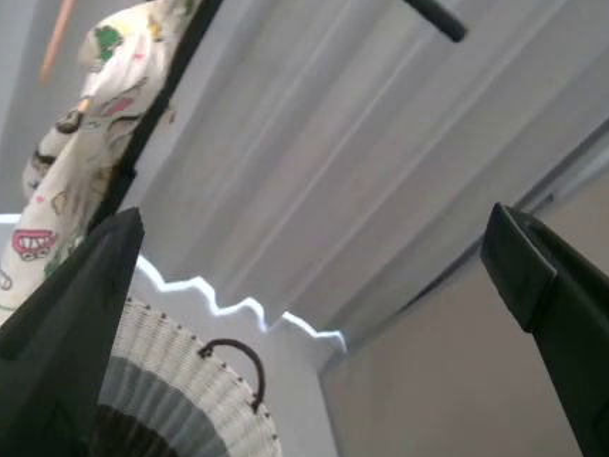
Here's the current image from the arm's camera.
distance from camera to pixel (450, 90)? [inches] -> 50.0 inches from the camera.
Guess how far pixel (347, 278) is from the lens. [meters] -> Maybe 1.695 meters.
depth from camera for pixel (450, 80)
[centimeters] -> Approximately 125.3 centimeters.
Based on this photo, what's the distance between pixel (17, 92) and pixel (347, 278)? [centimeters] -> About 117.2 centimeters apart.
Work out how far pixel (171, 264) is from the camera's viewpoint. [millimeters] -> Approximately 1457 millimeters.
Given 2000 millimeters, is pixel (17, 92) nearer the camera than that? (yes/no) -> yes
